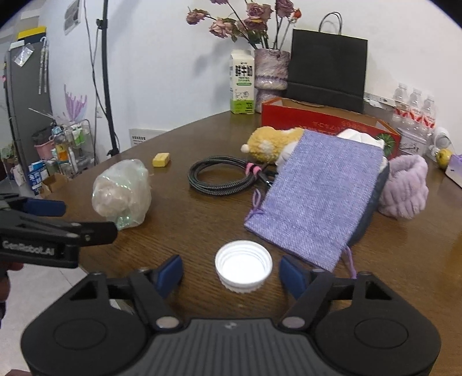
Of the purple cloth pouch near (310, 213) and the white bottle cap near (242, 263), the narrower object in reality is the white bottle cap.
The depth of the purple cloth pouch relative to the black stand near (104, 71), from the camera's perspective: closer.
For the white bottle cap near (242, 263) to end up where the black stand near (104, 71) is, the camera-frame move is 49.8cm left, 57.2cm up and 44.5cm forward.
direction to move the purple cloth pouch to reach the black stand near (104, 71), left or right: left
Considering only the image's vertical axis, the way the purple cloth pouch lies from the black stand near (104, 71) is down.
